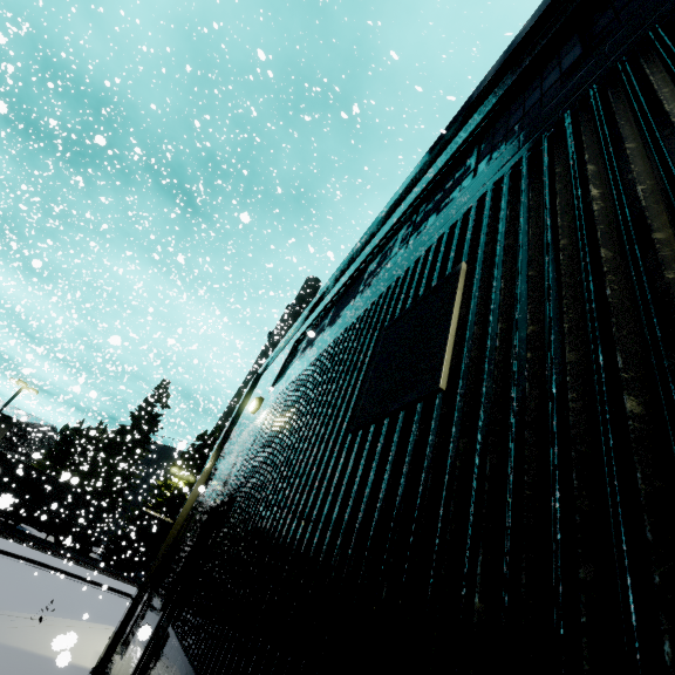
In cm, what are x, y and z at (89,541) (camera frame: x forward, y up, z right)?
(3187, -1721, -2089)

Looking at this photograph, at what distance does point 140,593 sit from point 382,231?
31.3ft

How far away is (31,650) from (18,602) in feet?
20.4

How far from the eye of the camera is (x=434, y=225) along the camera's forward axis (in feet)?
12.0

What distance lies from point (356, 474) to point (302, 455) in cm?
131

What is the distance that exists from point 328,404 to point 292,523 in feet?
3.66

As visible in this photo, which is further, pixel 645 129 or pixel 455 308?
pixel 455 308

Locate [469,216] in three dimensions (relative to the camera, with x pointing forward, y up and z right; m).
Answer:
(2.92, 0.95, 1.03)

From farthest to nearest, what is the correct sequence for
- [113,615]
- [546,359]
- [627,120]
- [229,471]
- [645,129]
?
1. [113,615]
2. [229,471]
3. [627,120]
4. [645,129]
5. [546,359]

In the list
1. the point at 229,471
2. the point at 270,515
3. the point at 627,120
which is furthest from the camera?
the point at 229,471

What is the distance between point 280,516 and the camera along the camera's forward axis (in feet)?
10.3

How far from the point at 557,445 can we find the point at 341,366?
286 cm

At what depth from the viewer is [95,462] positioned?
43.1m

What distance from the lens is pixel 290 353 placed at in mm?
9027

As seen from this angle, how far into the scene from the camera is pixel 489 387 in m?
1.61

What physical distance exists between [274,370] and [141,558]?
3373 centimetres

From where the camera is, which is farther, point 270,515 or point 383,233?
point 383,233

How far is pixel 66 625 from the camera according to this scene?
35.0ft

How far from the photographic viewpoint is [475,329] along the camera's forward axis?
195 centimetres

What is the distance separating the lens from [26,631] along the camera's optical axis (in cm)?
890

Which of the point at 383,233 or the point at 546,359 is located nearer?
the point at 546,359

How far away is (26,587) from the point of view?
14.7m

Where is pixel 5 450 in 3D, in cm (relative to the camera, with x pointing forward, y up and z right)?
(3752, -1128, -3320)
